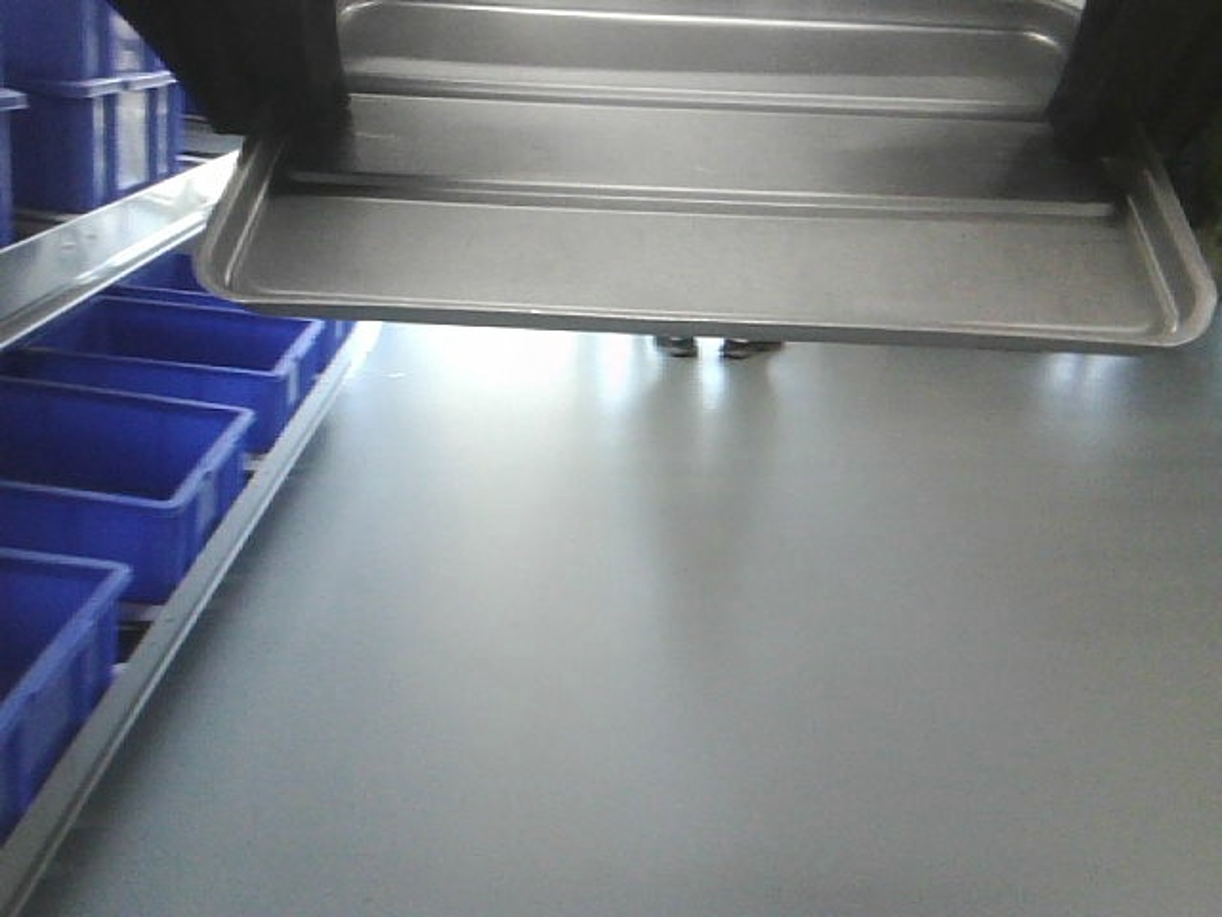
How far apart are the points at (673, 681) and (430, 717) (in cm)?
39.1
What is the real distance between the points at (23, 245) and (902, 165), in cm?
99.7
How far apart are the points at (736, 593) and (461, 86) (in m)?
1.572
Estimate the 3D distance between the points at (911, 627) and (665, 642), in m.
0.431
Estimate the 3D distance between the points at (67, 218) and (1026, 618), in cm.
160.9
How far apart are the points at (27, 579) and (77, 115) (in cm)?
56.2
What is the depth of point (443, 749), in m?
1.404
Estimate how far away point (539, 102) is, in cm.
27.8
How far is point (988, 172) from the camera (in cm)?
25.6
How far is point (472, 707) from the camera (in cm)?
148.5
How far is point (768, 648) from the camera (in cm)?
160.8
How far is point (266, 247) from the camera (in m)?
0.241
